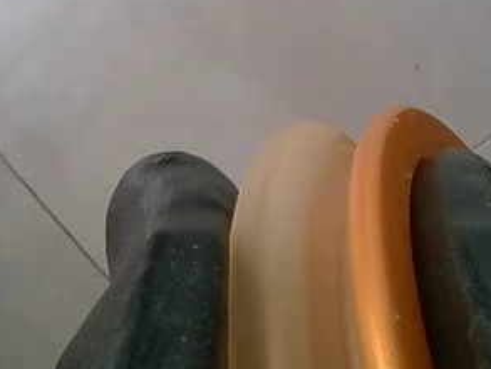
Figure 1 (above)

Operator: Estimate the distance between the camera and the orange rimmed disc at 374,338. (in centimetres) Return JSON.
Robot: {"value_cm": 7.0}
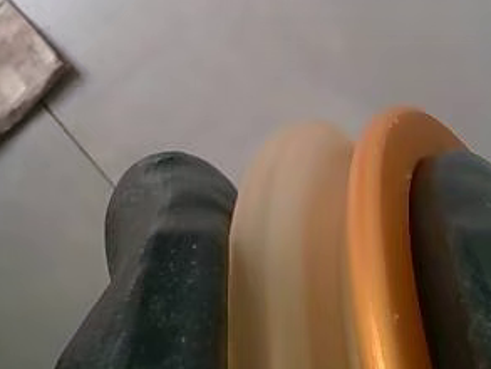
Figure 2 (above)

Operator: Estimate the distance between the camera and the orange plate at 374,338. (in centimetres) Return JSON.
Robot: {"value_cm": 6.9}
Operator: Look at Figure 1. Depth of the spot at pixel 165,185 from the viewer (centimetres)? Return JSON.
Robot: {"value_cm": 9.1}
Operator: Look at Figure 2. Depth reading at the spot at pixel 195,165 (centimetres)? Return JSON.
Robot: {"value_cm": 10.5}
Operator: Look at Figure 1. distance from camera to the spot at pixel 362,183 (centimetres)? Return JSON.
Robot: {"value_cm": 8.6}
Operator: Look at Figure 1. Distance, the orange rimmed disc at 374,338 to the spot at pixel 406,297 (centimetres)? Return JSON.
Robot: {"value_cm": 0.6}
